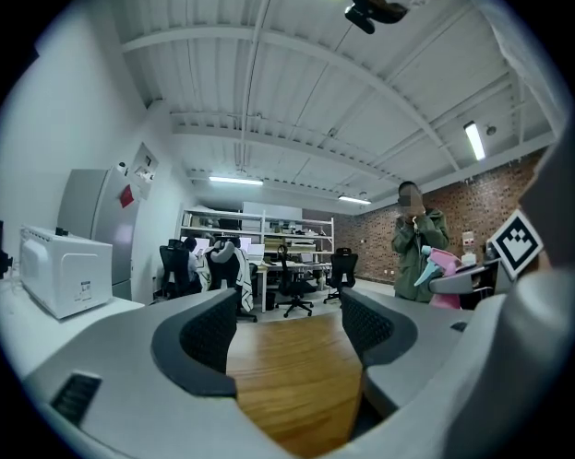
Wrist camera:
**Question:** Going by depth from the camera, is the surface at (298, 240) the nearer one relative to the surface at (294, 157)?
A: No B: Yes
**Answer:** A

**Question:** Going by depth from the camera, is the surface at (322, 170) the nearer one relative to the surface at (368, 281)?
A: No B: Yes
**Answer:** B

**Question:** Going by depth from the camera, is the surface at (360, 279) the nearer one relative to the surface at (291, 129)?
A: Yes B: No
**Answer:** B

**Question:** Distance of the surface at (314, 295) from the lens?
A: 279cm B: 501cm
**Answer:** A

